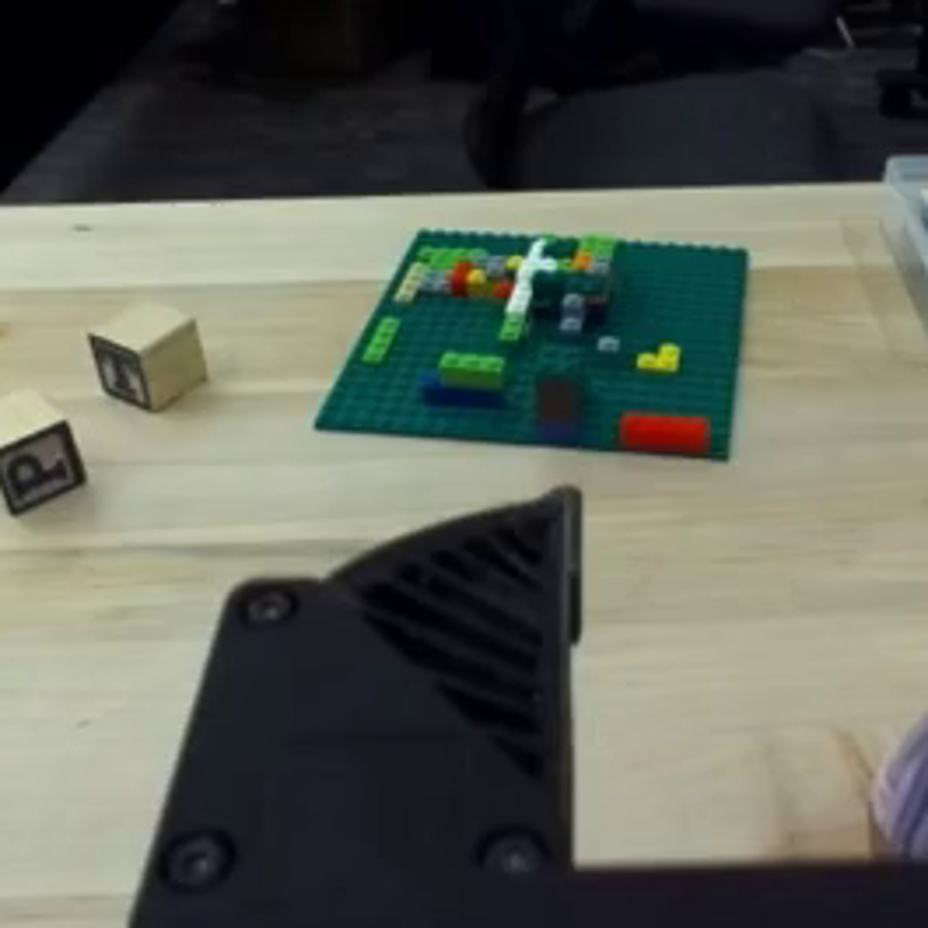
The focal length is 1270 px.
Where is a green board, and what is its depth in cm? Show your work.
Pixel: (681, 285)
Edges: (366, 326), (736, 355)
Apparent size = √((736 - 366)² + (355 - 326)²) = 371 px
Physical size ≈ 15.7 cm
Depth = focal length · physical size / apparent size = 1270 · 15.7 / 371 = 53.7 cm
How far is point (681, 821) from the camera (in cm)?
34.9
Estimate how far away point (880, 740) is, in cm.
37.0
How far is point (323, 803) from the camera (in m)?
0.11
